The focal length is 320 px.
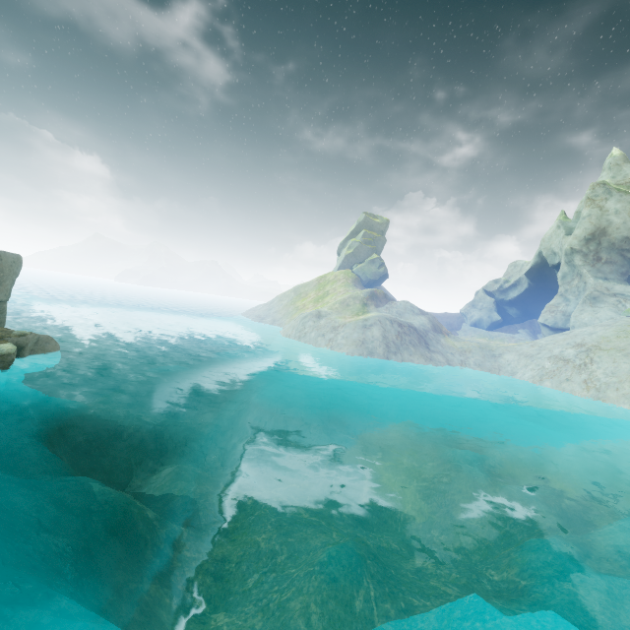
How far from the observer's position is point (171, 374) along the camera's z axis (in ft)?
108

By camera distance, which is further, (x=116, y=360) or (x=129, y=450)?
(x=116, y=360)

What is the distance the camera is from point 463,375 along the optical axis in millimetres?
34031

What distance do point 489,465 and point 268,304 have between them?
53.6 metres

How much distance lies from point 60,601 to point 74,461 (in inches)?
599

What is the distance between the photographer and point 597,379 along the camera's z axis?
92.9 ft

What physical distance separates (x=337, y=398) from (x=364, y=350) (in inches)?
298

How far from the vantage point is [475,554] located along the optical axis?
52.9ft

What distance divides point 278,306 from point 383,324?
31.2m

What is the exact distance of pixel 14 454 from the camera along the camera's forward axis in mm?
12711

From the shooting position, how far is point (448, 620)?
7176 millimetres

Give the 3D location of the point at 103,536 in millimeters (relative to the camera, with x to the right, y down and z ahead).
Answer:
(-7049, 7410, 10516)

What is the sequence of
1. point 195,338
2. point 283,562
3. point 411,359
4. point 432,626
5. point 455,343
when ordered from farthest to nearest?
point 195,338 > point 455,343 > point 411,359 > point 283,562 > point 432,626

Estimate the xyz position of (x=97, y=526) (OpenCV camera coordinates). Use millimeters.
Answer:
(-7278, 7080, 10562)

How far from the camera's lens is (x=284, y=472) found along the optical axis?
72.9ft

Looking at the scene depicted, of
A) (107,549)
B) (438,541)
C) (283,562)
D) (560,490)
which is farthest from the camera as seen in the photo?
(560,490)

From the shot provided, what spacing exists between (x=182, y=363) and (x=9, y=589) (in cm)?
3878

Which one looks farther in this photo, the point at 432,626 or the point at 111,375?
the point at 111,375

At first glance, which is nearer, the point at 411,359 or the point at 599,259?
the point at 411,359

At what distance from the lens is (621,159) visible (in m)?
45.2

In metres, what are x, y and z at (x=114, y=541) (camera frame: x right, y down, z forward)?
(-6.89, 7.81, 10.84)

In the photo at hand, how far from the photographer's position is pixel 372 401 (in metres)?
27.8

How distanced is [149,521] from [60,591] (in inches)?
229
